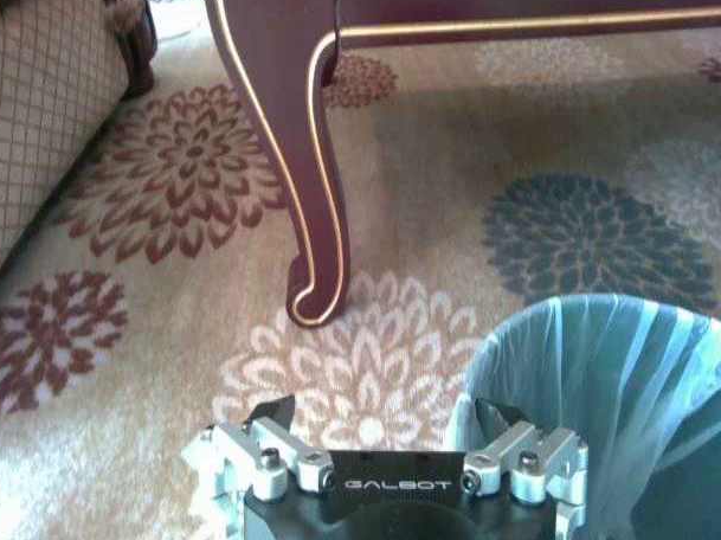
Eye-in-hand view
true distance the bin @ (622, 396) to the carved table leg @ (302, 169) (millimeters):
362
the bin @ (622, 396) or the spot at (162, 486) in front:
bin @ (622, 396)
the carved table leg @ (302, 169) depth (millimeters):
469
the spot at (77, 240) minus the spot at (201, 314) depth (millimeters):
112
